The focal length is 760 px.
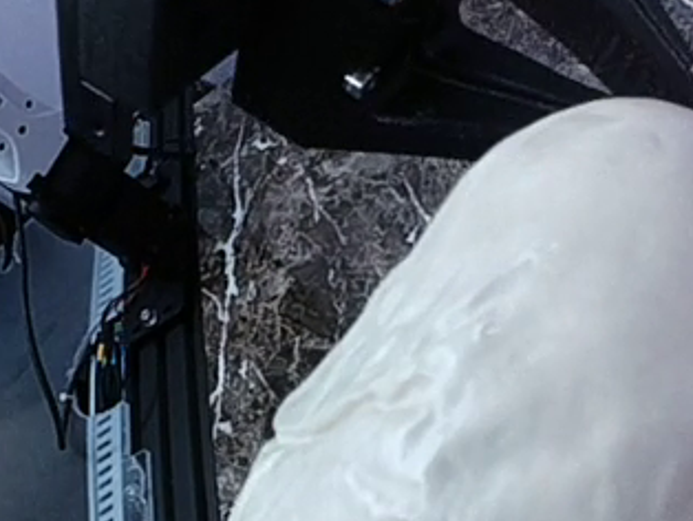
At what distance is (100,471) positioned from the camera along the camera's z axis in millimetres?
533

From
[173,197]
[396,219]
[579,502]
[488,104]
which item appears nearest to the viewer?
[579,502]

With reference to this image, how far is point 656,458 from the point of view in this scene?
0.058 metres

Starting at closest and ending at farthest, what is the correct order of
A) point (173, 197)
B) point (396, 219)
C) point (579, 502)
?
point (579, 502)
point (396, 219)
point (173, 197)

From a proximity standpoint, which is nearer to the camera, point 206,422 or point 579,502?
point 579,502

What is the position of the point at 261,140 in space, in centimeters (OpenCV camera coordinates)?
(-7.0, -10.1, 62.6)

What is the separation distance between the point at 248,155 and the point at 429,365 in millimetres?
575

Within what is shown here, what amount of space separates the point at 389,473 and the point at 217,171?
598 mm

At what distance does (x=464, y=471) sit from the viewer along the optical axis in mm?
60

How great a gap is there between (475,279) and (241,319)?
1.542 ft

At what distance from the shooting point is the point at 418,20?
0.125m

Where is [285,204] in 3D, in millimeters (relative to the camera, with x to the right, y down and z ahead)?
(-45, -42, 561)

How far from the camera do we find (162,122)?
74.9 centimetres

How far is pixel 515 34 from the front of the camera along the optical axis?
1.686 ft

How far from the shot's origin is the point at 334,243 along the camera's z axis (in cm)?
51.1

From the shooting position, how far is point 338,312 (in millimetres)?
475

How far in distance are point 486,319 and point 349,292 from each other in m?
0.416

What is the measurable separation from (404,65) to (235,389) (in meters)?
0.391

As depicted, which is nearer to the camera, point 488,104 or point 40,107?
point 488,104

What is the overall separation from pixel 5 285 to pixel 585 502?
2.742 feet

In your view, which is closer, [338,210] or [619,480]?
[619,480]

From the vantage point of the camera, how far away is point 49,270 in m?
0.738

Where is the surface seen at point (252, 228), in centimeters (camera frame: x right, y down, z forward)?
(-7.1, -2.5, 57.3)
